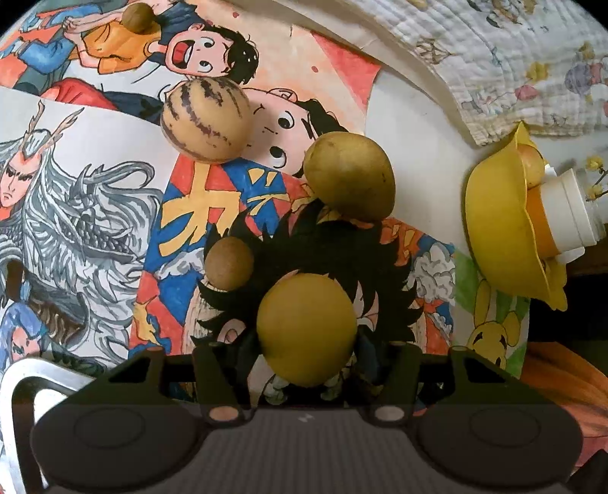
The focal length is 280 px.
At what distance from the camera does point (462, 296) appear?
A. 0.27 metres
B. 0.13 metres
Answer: A
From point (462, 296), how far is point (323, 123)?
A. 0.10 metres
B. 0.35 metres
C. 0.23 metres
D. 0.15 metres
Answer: C
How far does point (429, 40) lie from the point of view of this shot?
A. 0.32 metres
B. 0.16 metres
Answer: B
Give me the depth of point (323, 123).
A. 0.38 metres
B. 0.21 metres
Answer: B
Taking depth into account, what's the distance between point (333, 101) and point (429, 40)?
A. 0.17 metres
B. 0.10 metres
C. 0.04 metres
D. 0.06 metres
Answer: B
